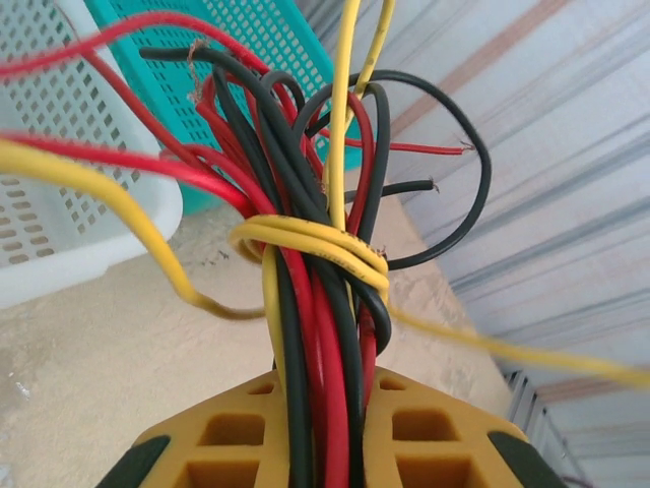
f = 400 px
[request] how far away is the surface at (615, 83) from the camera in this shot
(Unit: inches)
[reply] Around 20.1 inches
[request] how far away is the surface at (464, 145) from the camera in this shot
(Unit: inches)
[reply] Around 25.2 inches
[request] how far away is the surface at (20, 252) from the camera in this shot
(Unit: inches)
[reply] Around 10.4 inches
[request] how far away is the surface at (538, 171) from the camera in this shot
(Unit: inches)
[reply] Around 23.2 inches
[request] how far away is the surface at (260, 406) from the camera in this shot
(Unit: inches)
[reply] Around 2.9 inches
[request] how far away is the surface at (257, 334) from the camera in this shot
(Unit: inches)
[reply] Around 14.4 inches
